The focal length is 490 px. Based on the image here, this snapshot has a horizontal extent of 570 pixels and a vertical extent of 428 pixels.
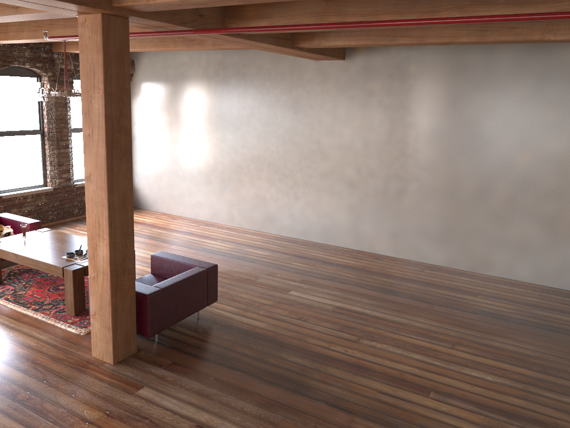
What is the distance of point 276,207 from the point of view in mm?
8939

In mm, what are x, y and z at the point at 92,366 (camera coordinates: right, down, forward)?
(-1755, 1597, 4499)

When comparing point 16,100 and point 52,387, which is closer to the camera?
point 52,387

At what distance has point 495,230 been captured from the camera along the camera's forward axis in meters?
7.13

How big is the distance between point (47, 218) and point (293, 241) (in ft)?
15.0

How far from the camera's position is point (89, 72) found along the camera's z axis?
4116mm

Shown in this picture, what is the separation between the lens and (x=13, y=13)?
14.8 ft

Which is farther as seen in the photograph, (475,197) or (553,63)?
(475,197)

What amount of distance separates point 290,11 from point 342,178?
3.90 meters

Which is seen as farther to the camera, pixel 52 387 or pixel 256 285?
pixel 256 285

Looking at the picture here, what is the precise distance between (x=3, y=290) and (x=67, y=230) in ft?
9.30

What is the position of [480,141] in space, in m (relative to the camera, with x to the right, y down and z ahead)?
(2.80, -0.71, 7.06)

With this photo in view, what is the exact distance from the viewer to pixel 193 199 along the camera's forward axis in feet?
32.5

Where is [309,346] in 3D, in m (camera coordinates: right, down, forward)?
(0.24, 1.57, 4.99)

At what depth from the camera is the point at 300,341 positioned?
510 centimetres

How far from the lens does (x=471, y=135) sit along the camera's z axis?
23.3ft

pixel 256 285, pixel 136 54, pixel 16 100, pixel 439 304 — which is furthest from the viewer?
pixel 136 54

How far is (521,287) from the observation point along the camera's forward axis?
683 centimetres

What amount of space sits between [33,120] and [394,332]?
23.8 feet

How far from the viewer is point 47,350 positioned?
15.6 feet

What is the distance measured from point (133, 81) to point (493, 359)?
27.8ft

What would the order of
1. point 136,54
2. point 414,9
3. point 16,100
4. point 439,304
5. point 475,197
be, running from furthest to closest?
point 136,54 > point 16,100 > point 475,197 > point 439,304 > point 414,9

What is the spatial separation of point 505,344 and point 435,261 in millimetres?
2503
